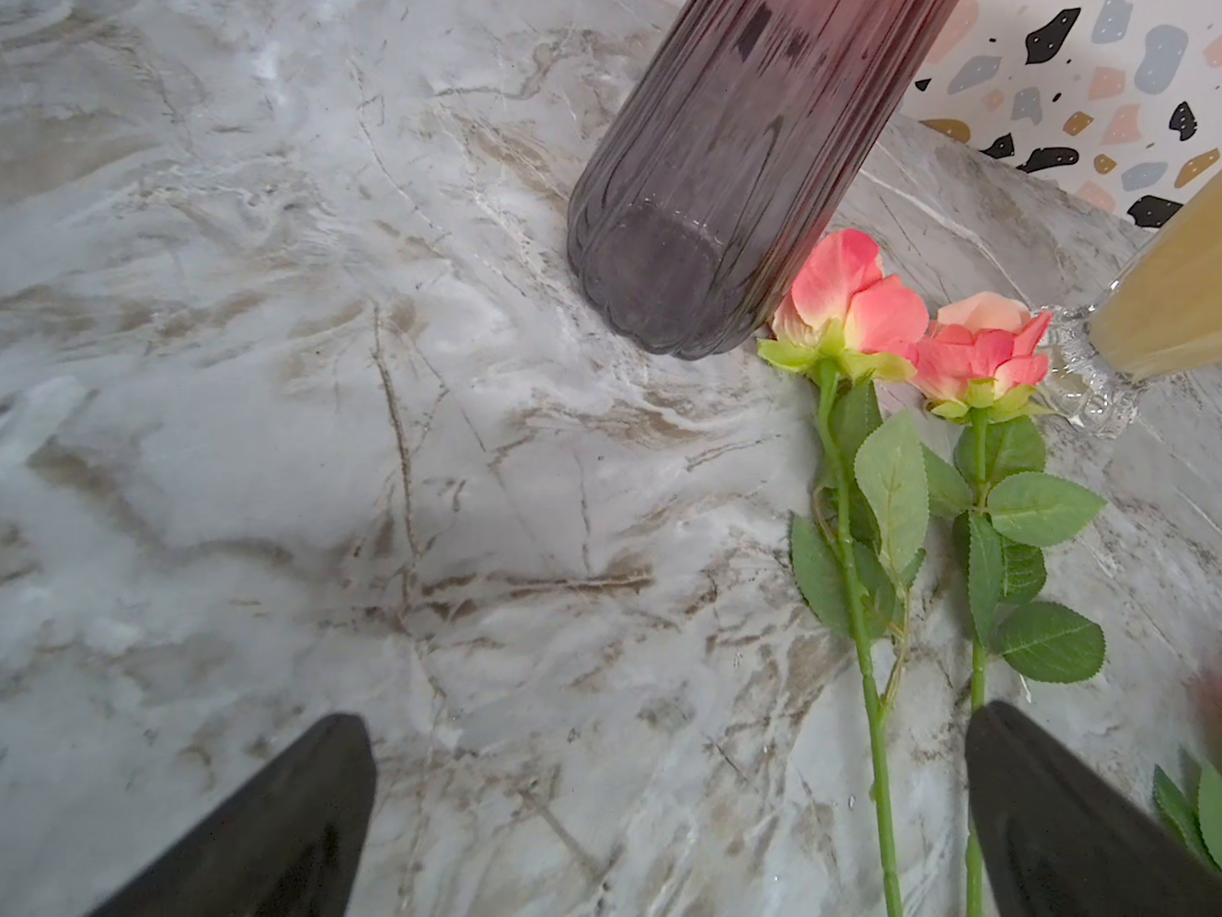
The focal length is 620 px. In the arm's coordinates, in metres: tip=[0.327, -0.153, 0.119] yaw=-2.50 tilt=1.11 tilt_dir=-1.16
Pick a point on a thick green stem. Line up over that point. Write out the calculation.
Thick green stem: at (827, 370)
Spot straight below the gripper: (506, 784)
Error right in the picture ≈ 0.121 m
Error up in the picture ≈ 0.154 m
Picture right, in the arm's axes = (cos(yaw), sin(yaw)) = (cos(-2.50), sin(-2.50)) = (-0.801, -0.598)
Picture up, in the arm's axes = (-sin(yaw), cos(yaw)) = (0.598, -0.801)
Move = error right × picture right + error up × picture up = 0.121 × (-0.801, -0.598) + 0.154 × (0.598, -0.801) = (-0.005, -0.196) m
Target = tip + move = (0.327, -0.153) + (-0.005, -0.196) = (0.322, -0.349) m
Distance to move = √((-0.005)² + (-0.196)²) = 0.196 m
Lined up before moving (within 0.02 m)? 0.196 ≥ 0.02, so no
